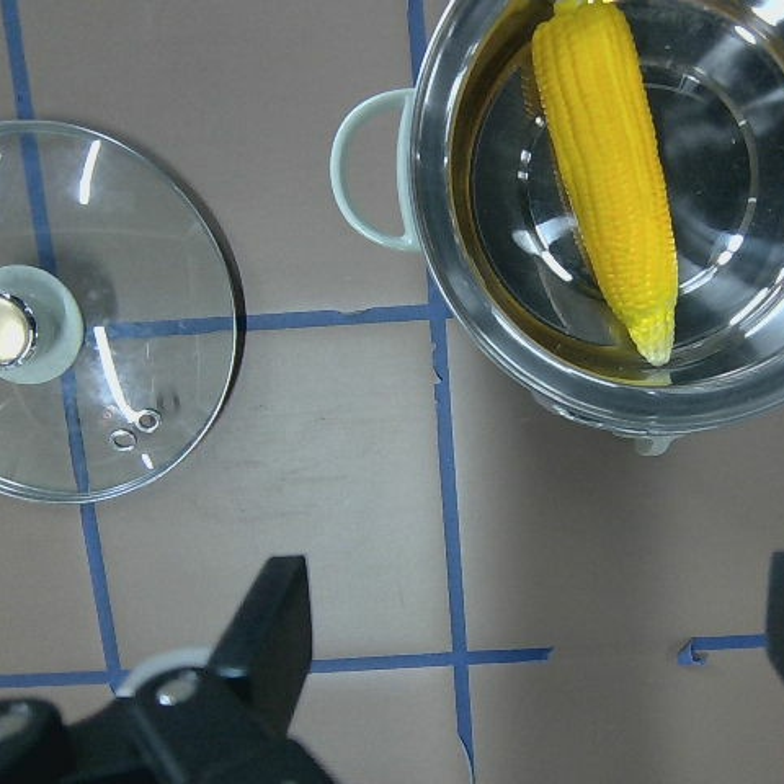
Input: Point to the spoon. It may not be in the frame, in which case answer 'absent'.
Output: absent
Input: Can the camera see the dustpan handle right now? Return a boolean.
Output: false
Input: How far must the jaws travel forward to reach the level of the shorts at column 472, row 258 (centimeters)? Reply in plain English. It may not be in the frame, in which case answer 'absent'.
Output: absent
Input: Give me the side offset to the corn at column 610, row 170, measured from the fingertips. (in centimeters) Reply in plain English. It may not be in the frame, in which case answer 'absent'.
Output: About 4.5 centimetres right, I think.
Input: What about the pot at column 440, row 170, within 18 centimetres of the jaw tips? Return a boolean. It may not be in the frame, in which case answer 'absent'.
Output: false
